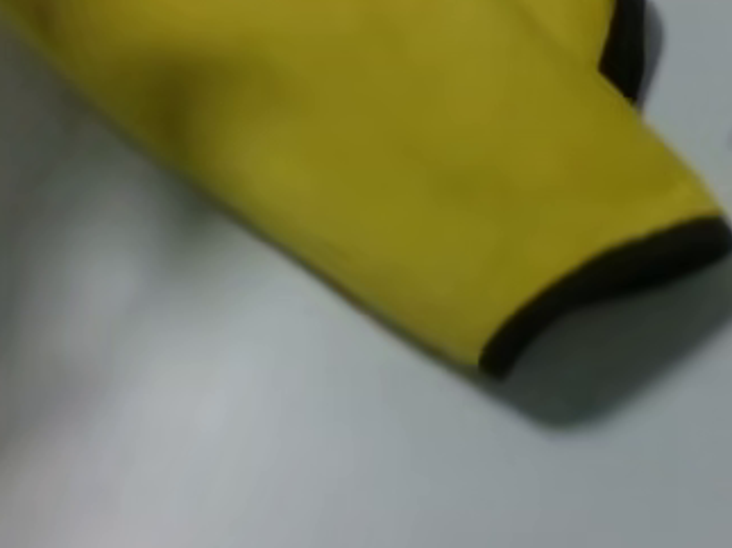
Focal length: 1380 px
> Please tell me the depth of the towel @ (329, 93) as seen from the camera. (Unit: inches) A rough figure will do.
18
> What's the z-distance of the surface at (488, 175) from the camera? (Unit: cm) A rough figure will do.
42
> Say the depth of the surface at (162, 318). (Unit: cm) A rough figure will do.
45
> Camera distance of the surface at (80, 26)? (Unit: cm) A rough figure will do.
49
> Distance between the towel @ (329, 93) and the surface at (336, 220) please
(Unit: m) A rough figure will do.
0.05
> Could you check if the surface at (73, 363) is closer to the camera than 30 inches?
Yes
